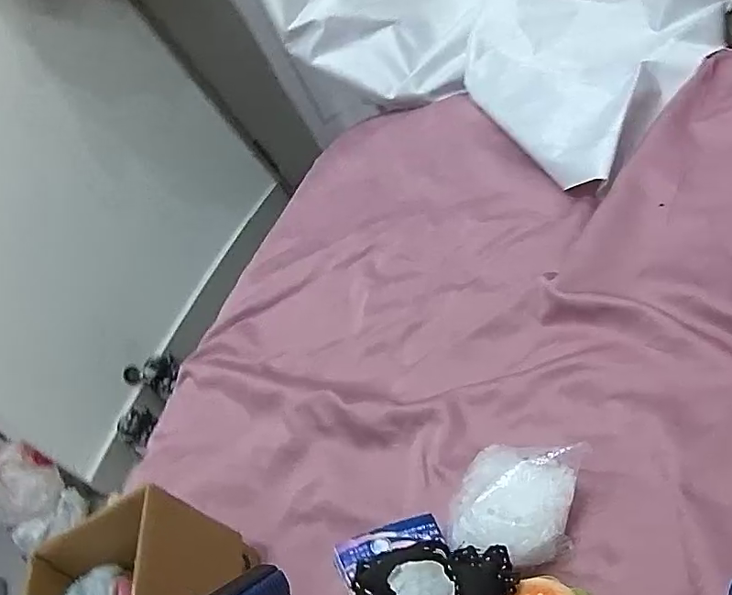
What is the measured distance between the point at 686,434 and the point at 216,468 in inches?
13.48

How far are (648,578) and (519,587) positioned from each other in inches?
2.16

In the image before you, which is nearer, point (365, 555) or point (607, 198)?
point (365, 555)

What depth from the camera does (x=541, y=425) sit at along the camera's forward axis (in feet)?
1.120

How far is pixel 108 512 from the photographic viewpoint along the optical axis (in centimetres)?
39.1

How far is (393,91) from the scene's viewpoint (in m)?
0.687

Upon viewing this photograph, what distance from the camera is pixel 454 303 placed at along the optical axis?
45.1 cm

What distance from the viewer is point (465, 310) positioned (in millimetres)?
439

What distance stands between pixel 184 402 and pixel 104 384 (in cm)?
100.4

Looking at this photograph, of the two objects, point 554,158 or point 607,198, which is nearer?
point 607,198

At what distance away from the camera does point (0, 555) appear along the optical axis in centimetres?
164.1

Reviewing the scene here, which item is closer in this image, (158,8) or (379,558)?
(379,558)

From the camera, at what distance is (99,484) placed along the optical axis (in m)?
1.433

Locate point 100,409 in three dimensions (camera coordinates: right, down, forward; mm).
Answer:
(-617, 231, 1477)

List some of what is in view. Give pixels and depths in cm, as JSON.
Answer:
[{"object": "box", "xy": [158, 545], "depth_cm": 34.8}]

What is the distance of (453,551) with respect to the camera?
289 millimetres

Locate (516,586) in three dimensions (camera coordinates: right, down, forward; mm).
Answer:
(60, 120, 263)

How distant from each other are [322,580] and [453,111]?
0.433m
